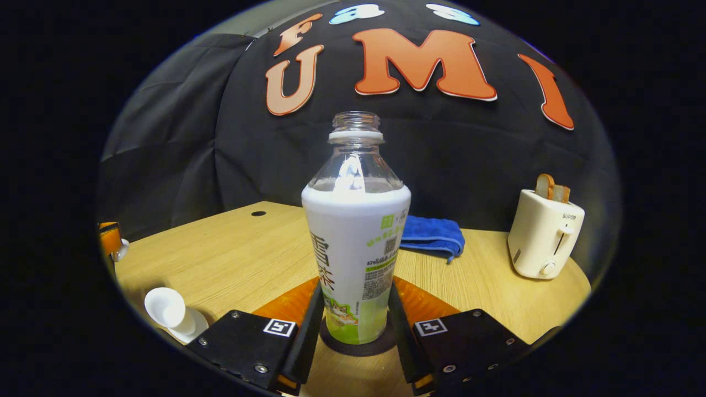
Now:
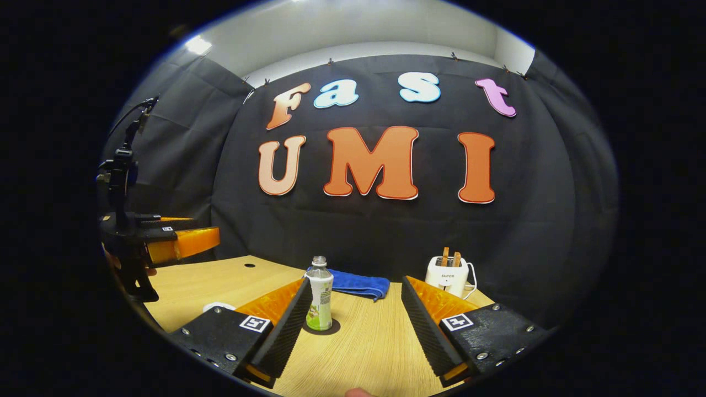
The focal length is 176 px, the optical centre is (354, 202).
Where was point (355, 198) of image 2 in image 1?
[405, 95]
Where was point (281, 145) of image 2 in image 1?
[291, 61]
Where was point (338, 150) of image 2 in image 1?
[371, 48]
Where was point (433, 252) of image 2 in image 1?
[520, 184]
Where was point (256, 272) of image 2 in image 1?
[263, 222]
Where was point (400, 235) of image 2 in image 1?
[479, 153]
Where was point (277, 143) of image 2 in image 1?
[286, 62]
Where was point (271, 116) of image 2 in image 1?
[277, 45]
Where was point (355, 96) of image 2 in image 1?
[380, 11]
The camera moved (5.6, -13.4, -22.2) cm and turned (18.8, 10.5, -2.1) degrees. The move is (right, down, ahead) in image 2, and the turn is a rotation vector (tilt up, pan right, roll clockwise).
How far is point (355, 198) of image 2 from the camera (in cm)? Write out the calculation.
Match in image 1: (405, 95)
Lens distortion: too large to triangulate
Depth: about 64.7 cm
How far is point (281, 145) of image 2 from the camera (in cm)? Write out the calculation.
Match in image 1: (291, 61)
Lens distortion: too large to triangulate
Depth: about 76.0 cm
